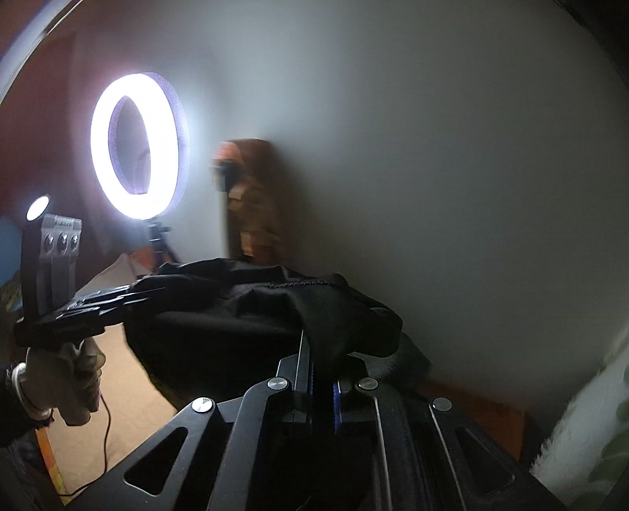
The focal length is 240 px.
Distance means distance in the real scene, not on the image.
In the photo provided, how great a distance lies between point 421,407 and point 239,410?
58mm

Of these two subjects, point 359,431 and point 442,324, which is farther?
point 442,324

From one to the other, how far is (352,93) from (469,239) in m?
0.216

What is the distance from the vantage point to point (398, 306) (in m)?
0.347

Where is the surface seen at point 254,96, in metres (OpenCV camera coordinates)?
(-0.088, -0.256, 0.275)

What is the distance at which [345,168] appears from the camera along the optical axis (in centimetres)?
27.8

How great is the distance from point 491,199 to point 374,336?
0.685 feet

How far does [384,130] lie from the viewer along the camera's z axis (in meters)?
0.227

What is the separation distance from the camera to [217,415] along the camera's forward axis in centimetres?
6.2

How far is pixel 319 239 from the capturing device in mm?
360

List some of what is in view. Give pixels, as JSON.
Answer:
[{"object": "ring light", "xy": [139, 145]}]

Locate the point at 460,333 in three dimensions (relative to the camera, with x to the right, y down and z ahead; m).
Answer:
(0.217, 0.089, 0.307)

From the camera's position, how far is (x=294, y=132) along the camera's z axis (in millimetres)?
284

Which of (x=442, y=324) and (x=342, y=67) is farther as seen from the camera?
(x=442, y=324)

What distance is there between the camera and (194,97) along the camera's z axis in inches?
12.37

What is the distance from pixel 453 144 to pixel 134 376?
2.003ft

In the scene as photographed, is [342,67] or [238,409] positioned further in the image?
[342,67]

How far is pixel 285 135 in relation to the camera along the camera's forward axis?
0.959 ft
